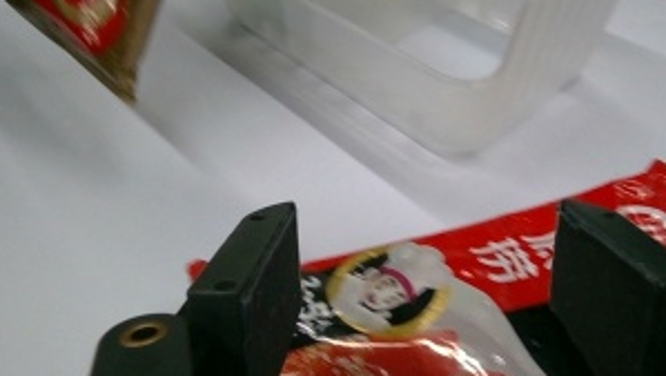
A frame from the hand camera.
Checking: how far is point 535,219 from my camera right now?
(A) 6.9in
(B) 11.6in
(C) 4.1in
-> A
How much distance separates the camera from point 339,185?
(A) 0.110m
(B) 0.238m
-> B
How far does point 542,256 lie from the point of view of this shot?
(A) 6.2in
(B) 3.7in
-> A
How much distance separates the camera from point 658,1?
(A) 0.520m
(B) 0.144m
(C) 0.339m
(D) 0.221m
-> C
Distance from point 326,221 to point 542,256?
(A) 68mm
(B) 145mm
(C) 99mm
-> C
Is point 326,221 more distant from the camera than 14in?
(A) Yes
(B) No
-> B
